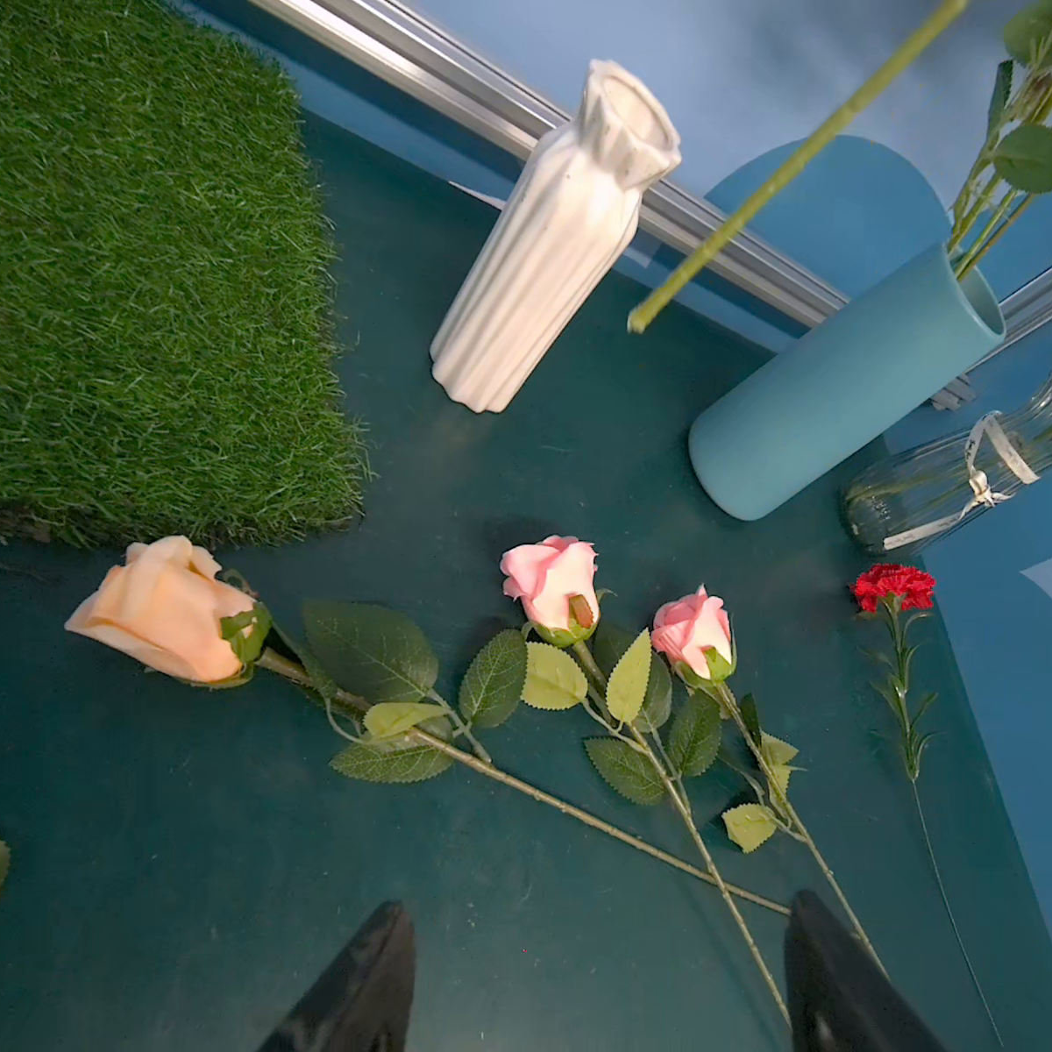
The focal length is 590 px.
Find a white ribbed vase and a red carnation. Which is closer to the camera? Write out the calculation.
White ribbed vase: at (554, 235), depth ≈ 26.9 cm
Red carnation: at (893, 585), depth ≈ 53.4 cm
Comparison: 26.9 < 53.4
Closer to the camera: white ribbed vase
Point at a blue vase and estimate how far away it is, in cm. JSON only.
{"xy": [843, 383], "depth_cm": 38.7}
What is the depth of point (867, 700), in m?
0.516
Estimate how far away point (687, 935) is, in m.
0.334
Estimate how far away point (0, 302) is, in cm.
23.3
